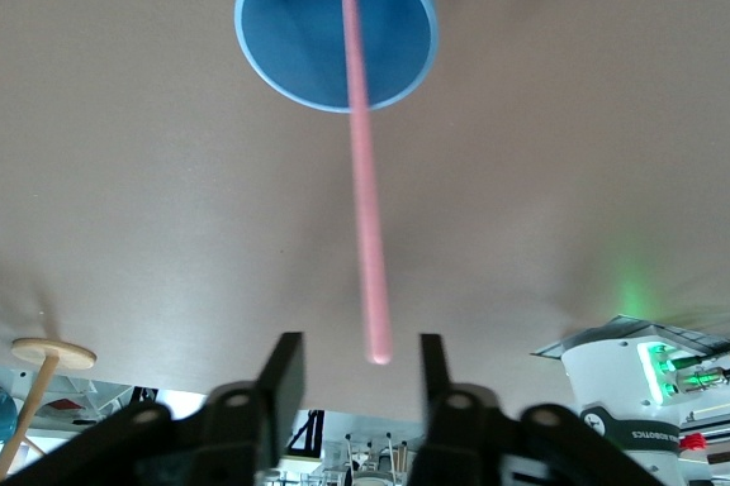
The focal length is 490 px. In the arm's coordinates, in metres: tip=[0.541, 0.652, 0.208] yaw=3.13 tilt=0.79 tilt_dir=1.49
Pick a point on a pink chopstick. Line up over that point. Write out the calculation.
Pink chopstick: pixel (369, 229)
Where the gripper would land: (397, 6)
Offset right in the image ≈ 0.000 m
Offset up in the image ≈ 0.024 m (measured in the arm's xy plane; from this camera angle, the point appears below the landing spot)
Image right, in the arm's axes = (cos(yaw), sin(yaw)) = (cos(3.13), sin(3.13)) = (-1.000, 0.012)
Image up, in the arm's axes = (-sin(yaw), cos(yaw)) = (-0.012, -1.000)
Move = offset right × image right + offset up × image up = 0.000 × (-1.000, 0.012) + 0.024 × (-0.012, -1.000) = (0.000, -0.024) m
New position = tip + move = (0.541, 0.652) + (0.000, -0.024) = (0.541, 0.628) m
Distance to move = √(0.000² + (-0.024)²) = 0.024 m
Lined up to begin with (within 0.02 m)? 0.024 ≥ 0.02, so no
